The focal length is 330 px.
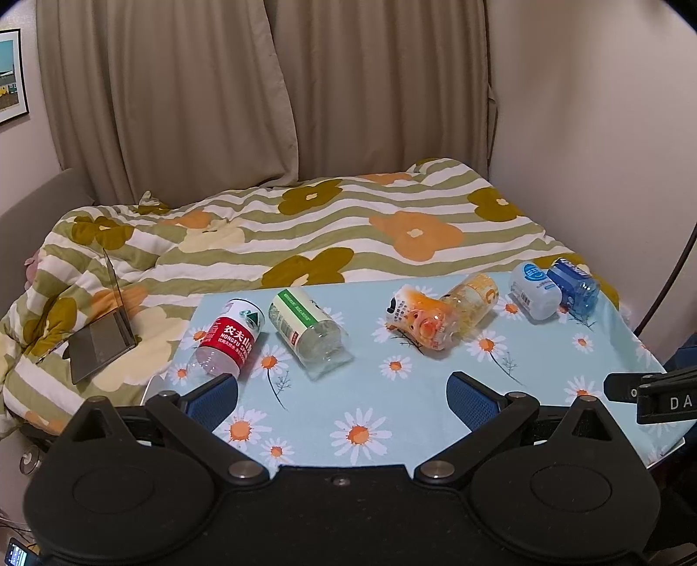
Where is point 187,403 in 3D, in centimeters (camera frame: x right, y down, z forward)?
(-5.4, 3.5, 9.9)

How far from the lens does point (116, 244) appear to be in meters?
0.924

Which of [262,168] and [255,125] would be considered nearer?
[255,125]

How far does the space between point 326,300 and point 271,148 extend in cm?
110.3

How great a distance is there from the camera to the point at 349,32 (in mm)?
1048

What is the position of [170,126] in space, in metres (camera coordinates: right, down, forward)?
(-0.817, -0.840, 1.222)

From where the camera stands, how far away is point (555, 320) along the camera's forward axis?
1.372 feet

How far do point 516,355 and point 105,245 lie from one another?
1204mm

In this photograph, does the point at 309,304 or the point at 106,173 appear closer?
the point at 309,304

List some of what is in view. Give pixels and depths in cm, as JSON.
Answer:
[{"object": "green-label cup", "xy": [307, 331], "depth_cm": 36.6}, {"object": "yellow cup", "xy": [473, 298], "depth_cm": 39.5}, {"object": "flowered quilt", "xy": [305, 227], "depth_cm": 106.5}, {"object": "blue cup", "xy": [573, 285], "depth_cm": 40.3}, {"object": "red-label cup", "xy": [231, 338], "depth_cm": 37.2}, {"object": "orange cup", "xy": [421, 320], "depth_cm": 37.9}]

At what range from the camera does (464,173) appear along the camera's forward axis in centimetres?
123.8

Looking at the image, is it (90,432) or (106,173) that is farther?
(106,173)

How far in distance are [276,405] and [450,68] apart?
1.575 meters

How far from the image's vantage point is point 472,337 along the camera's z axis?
0.412m

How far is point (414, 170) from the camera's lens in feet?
4.839

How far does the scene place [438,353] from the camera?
1.301ft

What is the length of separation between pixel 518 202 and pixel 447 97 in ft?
2.002

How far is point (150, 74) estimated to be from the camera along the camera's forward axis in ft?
3.380
